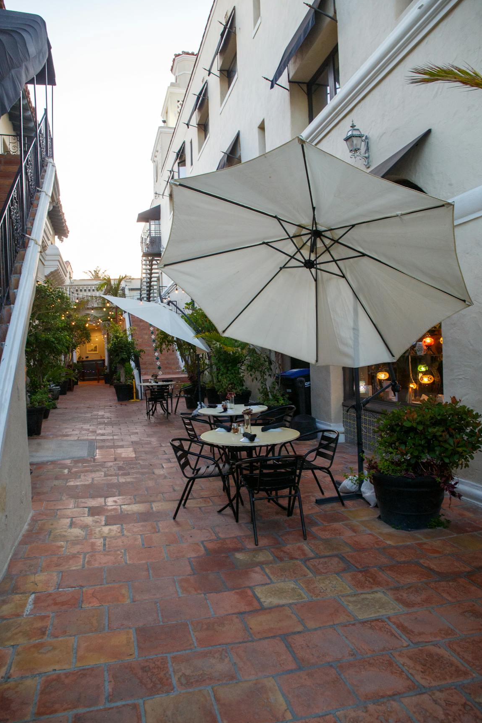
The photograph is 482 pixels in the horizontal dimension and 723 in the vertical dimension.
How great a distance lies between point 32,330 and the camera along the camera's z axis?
436 inches

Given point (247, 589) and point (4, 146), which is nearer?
point (247, 589)

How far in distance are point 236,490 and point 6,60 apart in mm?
4160

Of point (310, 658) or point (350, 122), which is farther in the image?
point (350, 122)

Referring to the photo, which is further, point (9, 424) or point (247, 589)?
point (9, 424)

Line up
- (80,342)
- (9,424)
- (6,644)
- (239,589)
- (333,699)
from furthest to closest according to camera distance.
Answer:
(80,342)
(9,424)
(239,589)
(6,644)
(333,699)

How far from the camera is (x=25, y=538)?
15.1 feet

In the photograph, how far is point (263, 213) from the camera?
437 centimetres

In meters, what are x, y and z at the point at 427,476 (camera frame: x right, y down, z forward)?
(1.72, 1.06, 4.48)

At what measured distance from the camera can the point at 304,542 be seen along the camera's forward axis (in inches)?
172

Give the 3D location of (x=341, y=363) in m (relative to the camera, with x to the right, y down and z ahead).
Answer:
(1.09, 0.03, 5.31)

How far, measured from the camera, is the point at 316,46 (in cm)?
859

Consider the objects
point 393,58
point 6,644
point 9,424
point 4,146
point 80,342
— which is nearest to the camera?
point 6,644

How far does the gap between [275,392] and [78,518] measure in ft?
19.5

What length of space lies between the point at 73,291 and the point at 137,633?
28.2 metres

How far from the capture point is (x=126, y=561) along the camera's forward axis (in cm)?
407

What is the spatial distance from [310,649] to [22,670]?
160 centimetres

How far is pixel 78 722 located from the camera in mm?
2283

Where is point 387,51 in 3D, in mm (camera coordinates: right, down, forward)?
(1896, -4000, 6276)

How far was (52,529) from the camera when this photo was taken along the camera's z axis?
15.9 ft

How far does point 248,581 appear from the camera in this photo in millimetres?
3653

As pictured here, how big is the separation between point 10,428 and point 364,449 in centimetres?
556

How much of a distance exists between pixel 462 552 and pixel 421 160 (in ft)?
14.4
